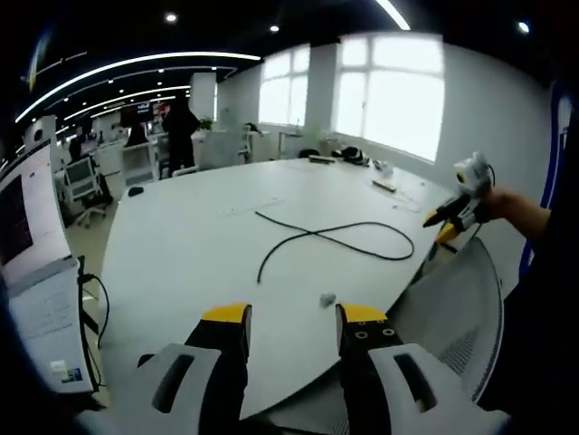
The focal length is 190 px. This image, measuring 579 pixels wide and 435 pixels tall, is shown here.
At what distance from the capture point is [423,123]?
69.88 inches

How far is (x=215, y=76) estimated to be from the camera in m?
3.972

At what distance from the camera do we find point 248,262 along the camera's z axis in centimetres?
47.1

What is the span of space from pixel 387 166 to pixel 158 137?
307.4 cm

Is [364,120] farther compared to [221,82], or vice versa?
[221,82]

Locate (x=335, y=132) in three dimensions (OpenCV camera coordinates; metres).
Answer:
(0.668, -1.348, 2.757)

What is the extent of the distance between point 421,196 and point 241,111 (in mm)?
4972

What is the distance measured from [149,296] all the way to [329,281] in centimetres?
43.2

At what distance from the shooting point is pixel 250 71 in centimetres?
384.6

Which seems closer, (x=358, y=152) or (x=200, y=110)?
(x=358, y=152)

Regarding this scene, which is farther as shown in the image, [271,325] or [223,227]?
[223,227]

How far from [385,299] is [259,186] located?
0.750 meters

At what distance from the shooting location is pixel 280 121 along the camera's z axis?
357.5 cm

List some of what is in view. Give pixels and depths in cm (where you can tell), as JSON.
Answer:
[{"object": "mesh chair", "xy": [452, 309]}, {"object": "black cable", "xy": [334, 238]}, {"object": "small grey cable gland", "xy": [328, 297]}, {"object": "white table", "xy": [181, 263], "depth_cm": 43.0}]

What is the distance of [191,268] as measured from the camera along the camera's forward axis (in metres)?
0.420

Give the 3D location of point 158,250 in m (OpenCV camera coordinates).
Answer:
(-0.388, 0.093, 0.452)

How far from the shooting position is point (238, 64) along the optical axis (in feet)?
12.360

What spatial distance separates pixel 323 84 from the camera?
8.495 ft
